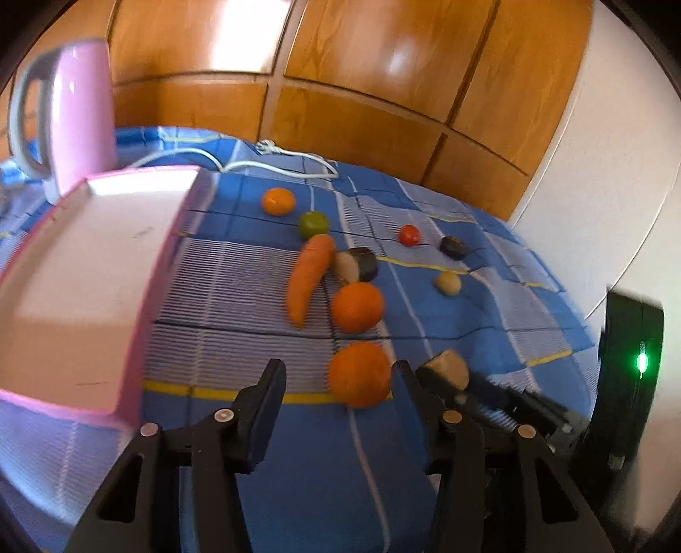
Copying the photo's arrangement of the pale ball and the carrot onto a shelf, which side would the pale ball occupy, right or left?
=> right
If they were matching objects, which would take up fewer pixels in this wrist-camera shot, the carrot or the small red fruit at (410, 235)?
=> the small red fruit
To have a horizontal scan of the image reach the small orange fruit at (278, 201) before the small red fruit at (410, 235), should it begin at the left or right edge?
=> left
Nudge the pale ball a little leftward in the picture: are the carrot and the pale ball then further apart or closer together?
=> closer together
